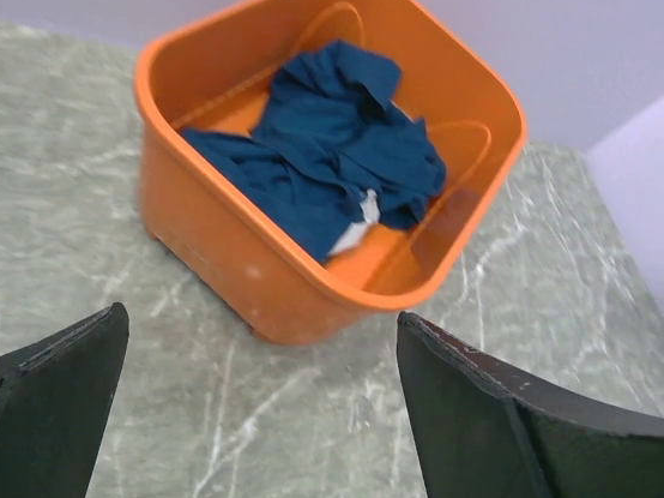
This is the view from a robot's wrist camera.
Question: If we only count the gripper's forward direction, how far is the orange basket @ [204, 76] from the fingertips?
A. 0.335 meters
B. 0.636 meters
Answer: A

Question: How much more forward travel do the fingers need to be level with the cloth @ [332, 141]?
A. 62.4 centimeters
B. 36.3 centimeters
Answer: B

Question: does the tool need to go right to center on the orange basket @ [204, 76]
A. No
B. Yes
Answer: A

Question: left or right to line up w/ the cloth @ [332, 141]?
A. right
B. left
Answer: A

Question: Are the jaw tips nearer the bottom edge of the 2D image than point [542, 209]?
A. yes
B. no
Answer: A

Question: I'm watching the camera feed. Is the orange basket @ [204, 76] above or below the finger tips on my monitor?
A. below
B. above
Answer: B

